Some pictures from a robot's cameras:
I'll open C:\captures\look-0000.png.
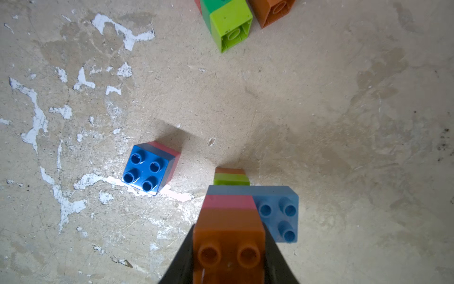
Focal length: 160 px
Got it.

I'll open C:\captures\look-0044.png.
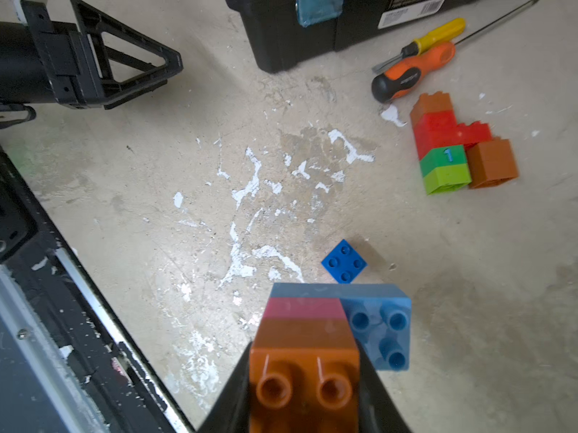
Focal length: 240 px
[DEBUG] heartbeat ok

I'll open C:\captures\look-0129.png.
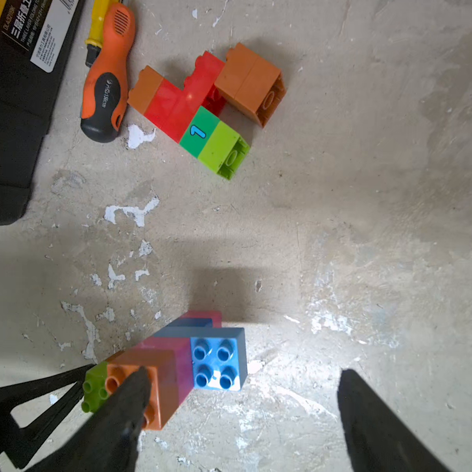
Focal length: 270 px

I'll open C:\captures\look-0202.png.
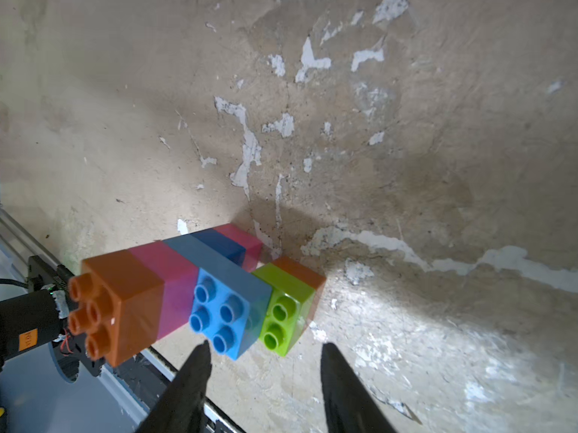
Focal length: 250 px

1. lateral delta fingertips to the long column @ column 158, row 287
4.5 cm left.
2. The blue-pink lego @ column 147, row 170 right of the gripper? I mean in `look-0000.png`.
No.
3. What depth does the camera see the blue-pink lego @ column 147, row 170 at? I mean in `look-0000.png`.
13.4 cm.
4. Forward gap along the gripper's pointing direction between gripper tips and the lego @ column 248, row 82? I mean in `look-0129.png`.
14.8 cm.
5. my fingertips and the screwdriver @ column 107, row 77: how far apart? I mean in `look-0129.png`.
24.2 cm.
